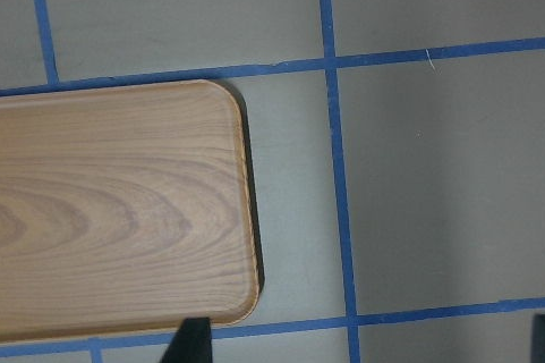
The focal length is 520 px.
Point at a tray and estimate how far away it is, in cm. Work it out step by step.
Position in the image: (98, 207)
Edges: (92, 89), (113, 332)
Apparent span = √((113 - 92)² + (332 - 89)²) = 244 px
Actual span ≈ 22.6 cm
Distance from the camera = focal length × actual span / apparent span = 520 × 22.6 / 244 = 48.2 cm
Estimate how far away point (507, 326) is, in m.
0.50
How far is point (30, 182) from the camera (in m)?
0.47
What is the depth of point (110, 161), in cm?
46.8
